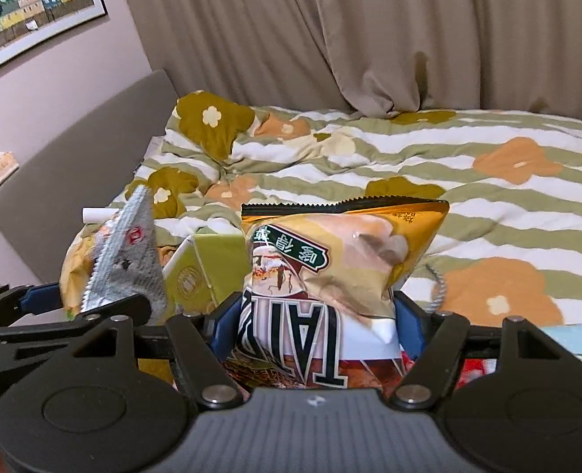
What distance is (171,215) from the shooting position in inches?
39.25

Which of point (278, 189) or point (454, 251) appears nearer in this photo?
point (454, 251)

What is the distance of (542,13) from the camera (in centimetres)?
71.9

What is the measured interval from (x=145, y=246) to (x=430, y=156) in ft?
3.095

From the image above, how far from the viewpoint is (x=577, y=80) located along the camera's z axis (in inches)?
32.28

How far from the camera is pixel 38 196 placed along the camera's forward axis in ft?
3.075

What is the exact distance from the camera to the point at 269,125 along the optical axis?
1192 mm

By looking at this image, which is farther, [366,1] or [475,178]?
[366,1]

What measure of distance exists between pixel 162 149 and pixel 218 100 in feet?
1.005

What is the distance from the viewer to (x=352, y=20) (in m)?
1.013

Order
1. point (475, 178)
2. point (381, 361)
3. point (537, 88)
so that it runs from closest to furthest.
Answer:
point (381, 361) < point (475, 178) < point (537, 88)

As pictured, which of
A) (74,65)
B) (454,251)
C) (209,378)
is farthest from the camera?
(74,65)

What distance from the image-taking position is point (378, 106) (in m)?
1.134

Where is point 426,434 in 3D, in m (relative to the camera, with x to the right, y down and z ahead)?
(0.022, 0.034, 0.046)

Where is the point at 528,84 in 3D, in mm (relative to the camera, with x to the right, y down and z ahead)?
(935, -598, 953)

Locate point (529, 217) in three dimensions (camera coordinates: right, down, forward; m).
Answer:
(0.587, -0.042, 0.658)

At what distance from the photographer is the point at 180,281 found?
0.405 meters

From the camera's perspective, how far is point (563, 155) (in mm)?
731

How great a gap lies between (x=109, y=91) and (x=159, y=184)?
629mm

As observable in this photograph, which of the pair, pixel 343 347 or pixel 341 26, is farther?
pixel 341 26

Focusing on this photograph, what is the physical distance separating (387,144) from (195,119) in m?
0.702

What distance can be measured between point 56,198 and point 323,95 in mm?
1191

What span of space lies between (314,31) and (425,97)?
0.522 m
